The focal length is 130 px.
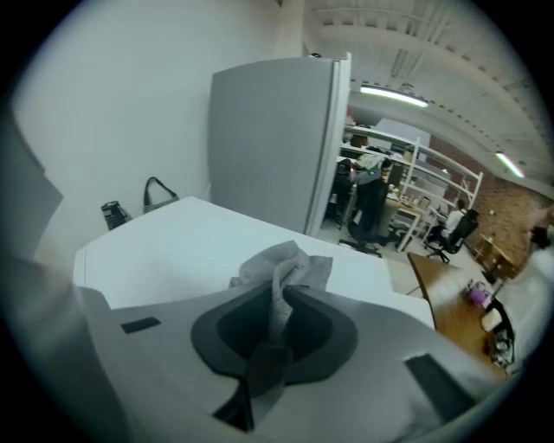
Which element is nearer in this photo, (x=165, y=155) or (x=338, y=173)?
(x=165, y=155)

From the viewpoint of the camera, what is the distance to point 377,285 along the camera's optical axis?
0.129 metres

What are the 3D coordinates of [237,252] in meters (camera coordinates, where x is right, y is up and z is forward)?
(-0.055, -0.045, 0.169)

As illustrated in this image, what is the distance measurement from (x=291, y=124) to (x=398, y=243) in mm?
2600

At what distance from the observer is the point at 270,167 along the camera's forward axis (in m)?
0.506

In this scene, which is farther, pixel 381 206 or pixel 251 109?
pixel 381 206

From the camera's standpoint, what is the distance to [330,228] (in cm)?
217.0

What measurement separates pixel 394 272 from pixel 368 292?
2235 mm

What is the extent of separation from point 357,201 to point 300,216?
3.939 feet

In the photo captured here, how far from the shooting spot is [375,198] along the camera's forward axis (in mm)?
1112

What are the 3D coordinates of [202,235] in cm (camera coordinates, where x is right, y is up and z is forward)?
(-12.1, -2.7, 18.9)

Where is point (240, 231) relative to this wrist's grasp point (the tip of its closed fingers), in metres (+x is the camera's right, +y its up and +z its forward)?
(-0.055, 0.033, 0.101)

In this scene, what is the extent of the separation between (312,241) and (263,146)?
44.0 cm

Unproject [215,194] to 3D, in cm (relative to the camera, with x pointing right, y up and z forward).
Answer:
(-34.3, 13.5, 66.3)

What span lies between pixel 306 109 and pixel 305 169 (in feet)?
0.703

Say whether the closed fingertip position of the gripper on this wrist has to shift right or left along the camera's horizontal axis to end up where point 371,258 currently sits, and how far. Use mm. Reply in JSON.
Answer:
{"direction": "right", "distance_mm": 147}

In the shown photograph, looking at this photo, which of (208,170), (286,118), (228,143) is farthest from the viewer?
(208,170)

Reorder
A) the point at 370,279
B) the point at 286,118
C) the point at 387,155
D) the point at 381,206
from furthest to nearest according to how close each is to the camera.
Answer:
the point at 387,155
the point at 381,206
the point at 286,118
the point at 370,279

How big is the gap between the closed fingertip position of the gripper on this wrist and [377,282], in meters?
0.139

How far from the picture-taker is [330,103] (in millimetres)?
328

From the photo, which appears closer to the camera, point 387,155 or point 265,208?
point 265,208

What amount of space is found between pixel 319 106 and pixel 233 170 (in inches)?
17.26

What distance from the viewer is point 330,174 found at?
17.17 inches

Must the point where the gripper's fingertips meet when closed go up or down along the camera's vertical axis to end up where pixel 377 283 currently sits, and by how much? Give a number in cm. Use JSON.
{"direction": "down", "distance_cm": 2.9}

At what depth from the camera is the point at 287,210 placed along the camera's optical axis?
56.9cm

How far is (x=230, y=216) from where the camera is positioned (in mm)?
241

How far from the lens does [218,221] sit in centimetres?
22.6
